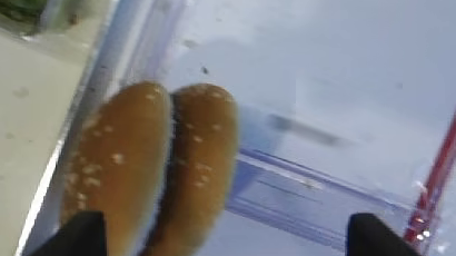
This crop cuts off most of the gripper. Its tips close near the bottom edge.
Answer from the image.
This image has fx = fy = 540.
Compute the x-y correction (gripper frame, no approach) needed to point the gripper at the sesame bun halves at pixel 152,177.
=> Go 3 centimetres left and 2 centimetres down.
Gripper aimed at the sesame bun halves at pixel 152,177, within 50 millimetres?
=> yes
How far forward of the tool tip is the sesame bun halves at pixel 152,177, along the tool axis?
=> Around 7 centimetres to go.
